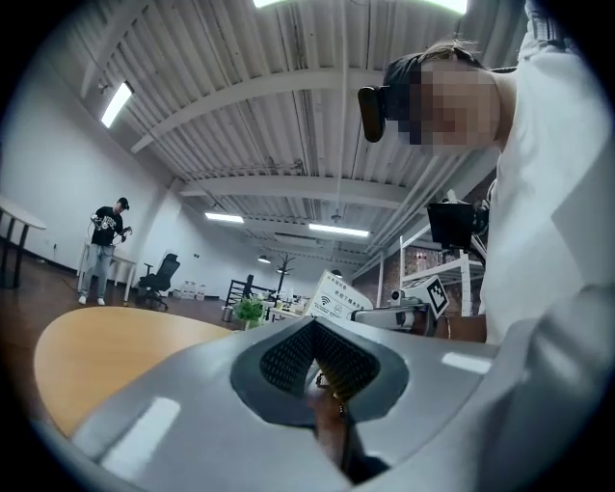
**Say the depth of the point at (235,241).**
17.0 feet

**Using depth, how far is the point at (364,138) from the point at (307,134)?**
2.5 feet

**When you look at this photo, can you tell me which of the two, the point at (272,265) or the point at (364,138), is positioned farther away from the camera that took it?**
The point at (272,265)

